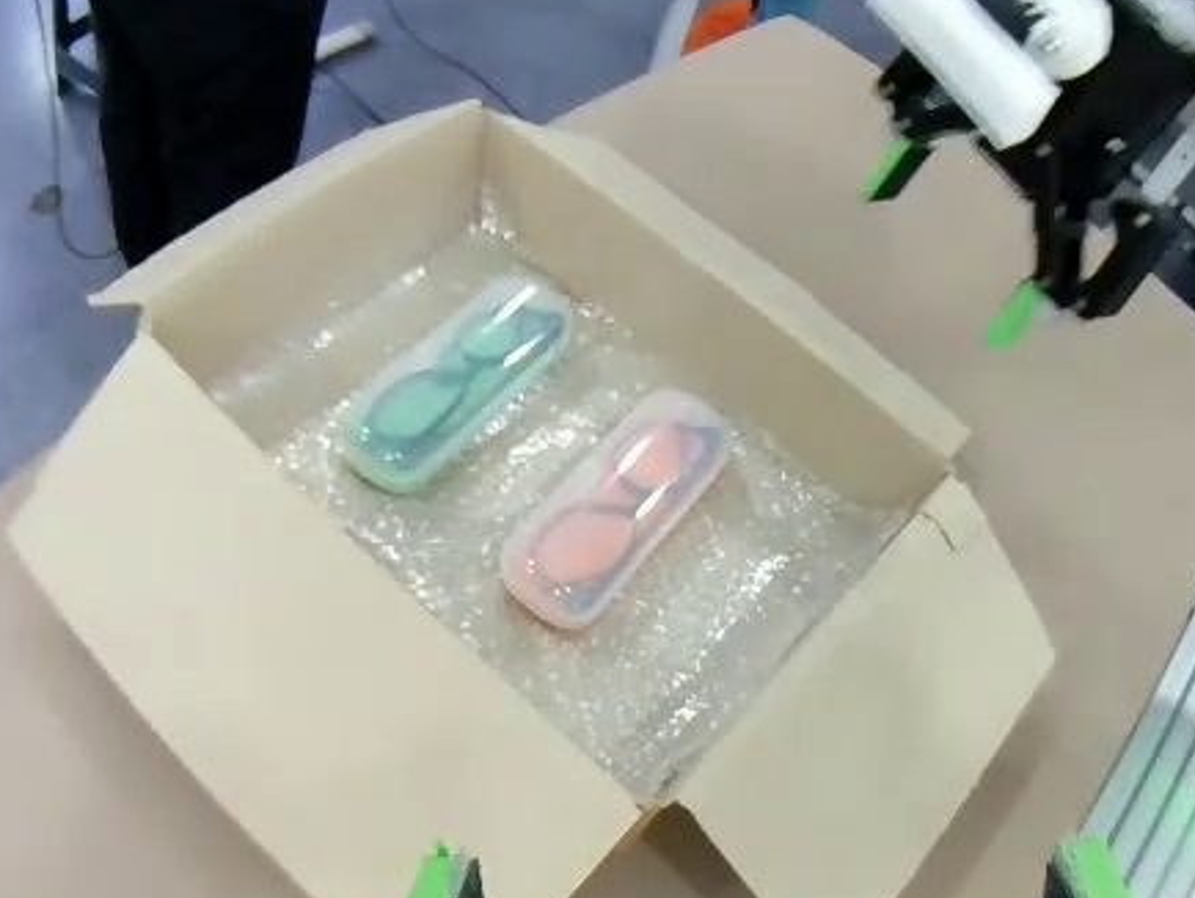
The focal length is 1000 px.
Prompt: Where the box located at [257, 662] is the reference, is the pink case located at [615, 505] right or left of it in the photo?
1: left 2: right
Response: 2

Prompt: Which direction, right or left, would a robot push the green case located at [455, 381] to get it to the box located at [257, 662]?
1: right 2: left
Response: 2

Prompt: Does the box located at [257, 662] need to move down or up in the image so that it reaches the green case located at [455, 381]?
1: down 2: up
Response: 2

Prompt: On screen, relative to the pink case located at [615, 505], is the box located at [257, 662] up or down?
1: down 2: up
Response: 1

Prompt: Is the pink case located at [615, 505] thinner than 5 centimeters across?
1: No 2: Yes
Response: 1

